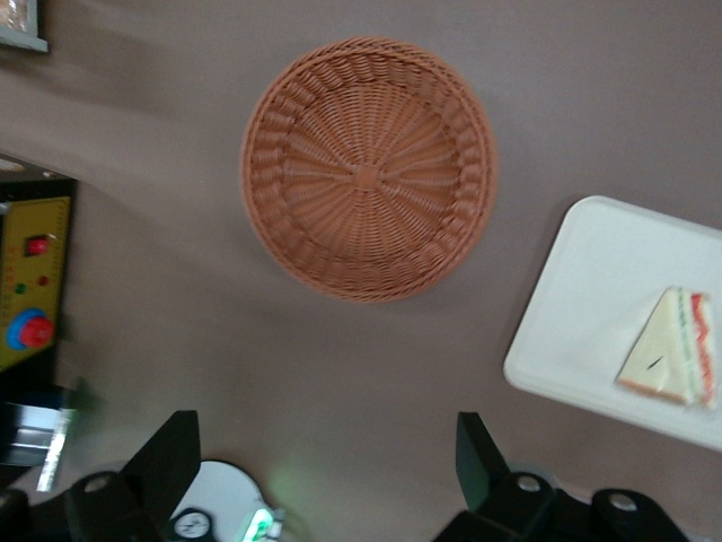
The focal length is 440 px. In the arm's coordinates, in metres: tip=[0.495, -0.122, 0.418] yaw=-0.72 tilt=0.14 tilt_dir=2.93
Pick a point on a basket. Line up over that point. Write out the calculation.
Basket: pixel (370, 171)
Going straight down, the gripper lands at: (391, 244)
Offset right in the image ≈ -0.025 m
Offset up in the image ≈ 0.091 m
Image right, in the arm's axes = (cos(yaw), sin(yaw)) = (cos(-0.72), sin(-0.72)) = (0.752, -0.659)
Image up, in the arm's axes = (-sin(yaw), cos(yaw)) = (0.659, 0.752)
Move = offset right · image right + offset up · image up = -0.025 · (0.752, -0.659) + 0.091 · (0.659, 0.752) = (0.041, 0.085) m
New position = tip + move = (0.495, -0.122) + (0.041, 0.085) = (0.536, -0.037) m
Distance to move = √(0.041² + 0.085²) = 0.094 m
Already lined up (within 0.02 m)? 0.094 ≥ 0.02, so no
